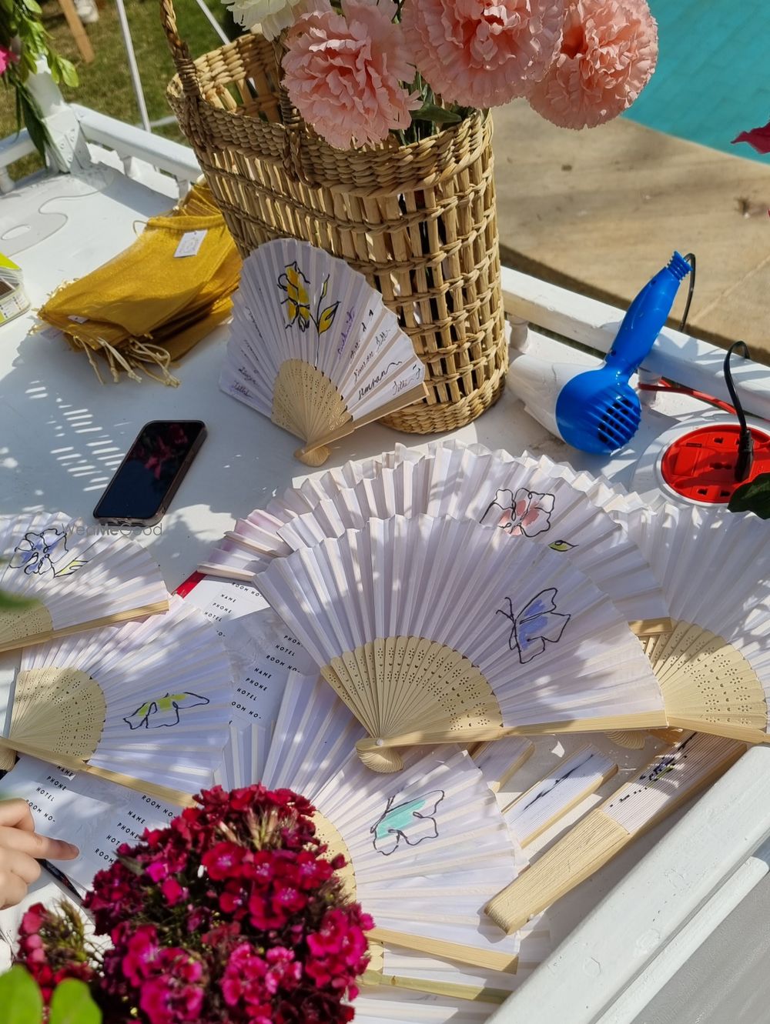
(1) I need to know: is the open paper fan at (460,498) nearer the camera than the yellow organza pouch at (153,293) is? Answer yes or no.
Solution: Yes
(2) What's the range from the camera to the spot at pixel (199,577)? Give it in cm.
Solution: Maybe 117.5 cm.
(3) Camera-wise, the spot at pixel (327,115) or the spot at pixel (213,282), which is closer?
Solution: The spot at pixel (327,115), it seems.
